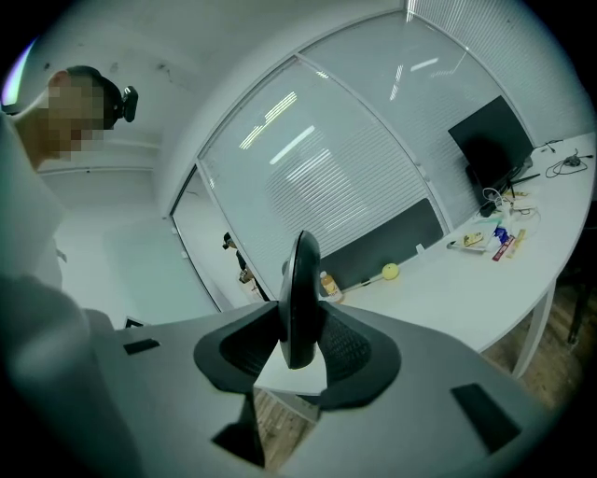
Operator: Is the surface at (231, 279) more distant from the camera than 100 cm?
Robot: Yes
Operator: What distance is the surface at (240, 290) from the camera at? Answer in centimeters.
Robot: Around 206.2 cm
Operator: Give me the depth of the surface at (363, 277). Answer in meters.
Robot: Around 0.734 m
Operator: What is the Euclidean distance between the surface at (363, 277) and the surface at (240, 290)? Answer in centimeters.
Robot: Around 196.3 cm
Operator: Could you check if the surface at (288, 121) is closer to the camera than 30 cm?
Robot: No
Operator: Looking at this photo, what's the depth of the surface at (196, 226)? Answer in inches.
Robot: Around 75.9 in
